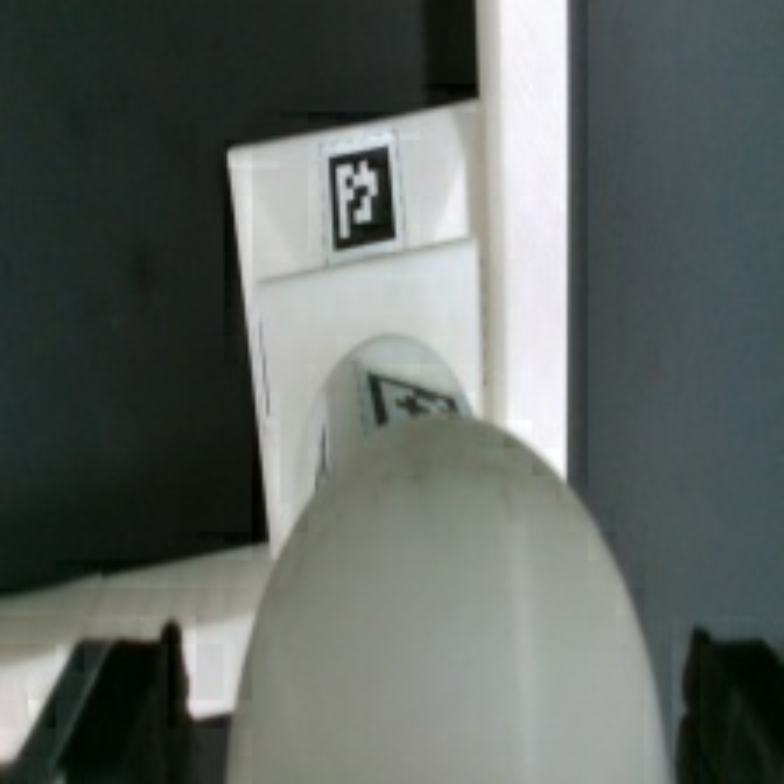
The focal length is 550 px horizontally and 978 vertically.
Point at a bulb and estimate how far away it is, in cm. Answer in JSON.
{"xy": [439, 596], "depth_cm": 6.3}
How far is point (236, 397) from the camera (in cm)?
20.4
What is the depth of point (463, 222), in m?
0.184
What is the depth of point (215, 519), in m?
0.213
